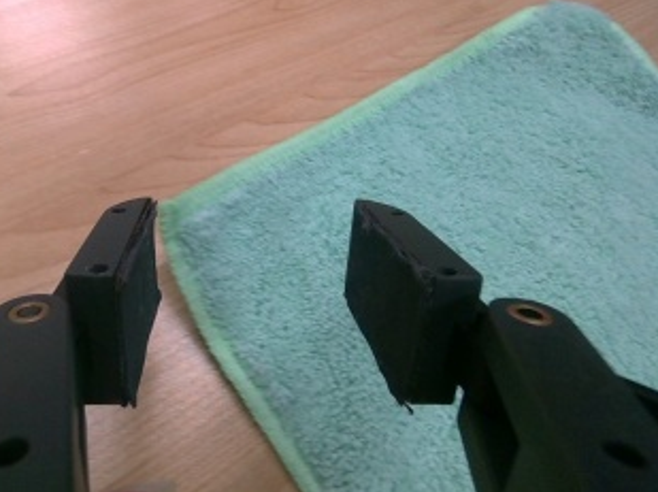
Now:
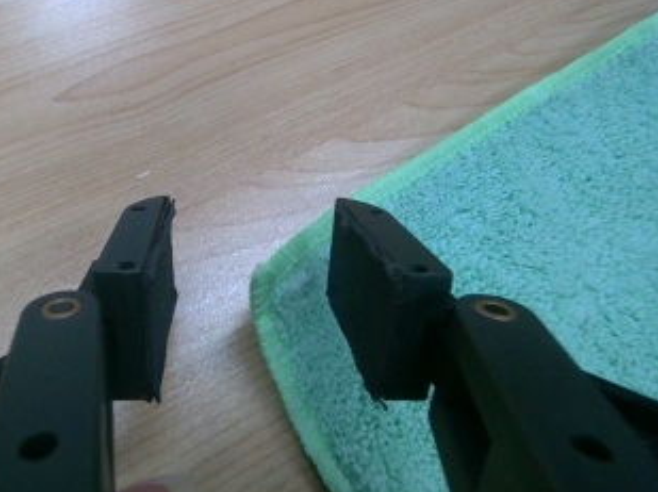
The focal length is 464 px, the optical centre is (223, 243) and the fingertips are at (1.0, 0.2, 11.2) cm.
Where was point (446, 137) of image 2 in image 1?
[331, 116]
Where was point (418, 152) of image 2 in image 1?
[307, 127]
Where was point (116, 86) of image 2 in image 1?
[61, 84]
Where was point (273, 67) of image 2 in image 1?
[194, 68]
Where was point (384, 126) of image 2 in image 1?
[284, 112]
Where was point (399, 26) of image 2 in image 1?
[300, 37]
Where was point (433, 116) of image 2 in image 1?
[326, 104]
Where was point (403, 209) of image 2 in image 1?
[294, 170]
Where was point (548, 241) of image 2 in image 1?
[411, 193]
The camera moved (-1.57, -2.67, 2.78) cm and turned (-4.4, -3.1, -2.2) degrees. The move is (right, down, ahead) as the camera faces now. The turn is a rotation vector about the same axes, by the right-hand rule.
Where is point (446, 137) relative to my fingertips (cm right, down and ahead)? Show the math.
In image 1: (331, 116)
Lens distortion: small
With the camera's turn undone = (331, 116) rotated by (4.4, 3.1, 2.2) degrees = (367, 80)
Disparity in x = 367 - 446 = -79 px
Pixels from centre = 367 - 223 = 144 px
Depth = (focal length × move right - pixels from centre × move ahead) / disparity = (464 × (-1.57) - 144 × 2.78) / (-79) = (-728.48 - 400.32) / (-79) = -1128.8 / (-79) = 14.3 cm
Right of the camera = (x - centre x) × depth / focal length = (446 - 223) × 14.3 / 464 = 6.9 cm
Down from the camera = (y - centre y) × depth / focal length = (137 - 243) × 14.3 / 464 = -3.3 cm
Offset = (right, down, depth) - fingertips = (6.9, -3.3, 14.3) - (1.0, 0.2, 11.2) = (5.9, -3.5, 3.1) cm
Would the fingertips close on that exact spot? no
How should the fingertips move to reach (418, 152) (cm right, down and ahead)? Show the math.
In image 1: (307, 127)
Lens distortion: small
With the camera's turn undone = (307, 127) rotated by (4.4, 3.1, 2.2) degrees = (341, 91)
Disparity in x = 341 - 418 = -77 px
Pixels from centre = 341 - 223 = 118 px
Depth = (focal length × move right - pixels from centre × move ahead) / disparity = (464 × (-1.57) - 118 × 2.78) / (-77) = (-728.48 - 328.04) / (-77) = -1056.52 / (-77) = 13.7 cm
Right of the camera = (x - centre x) × depth / focal length = (418 - 223) × 13.7 / 464 = 5.8 cm
Down from the camera = (y - centre y) × depth / focal length = (152 - 243) × 13.7 / 464 = -2.7 cm
Offset = (right, down, depth) - fingertips = (5.8, -2.7, 13.7) - (1.0, 0.2, 11.2) = (4.8, -2.9, 2.5) cm
Would the fingertips close on that exact spot? no
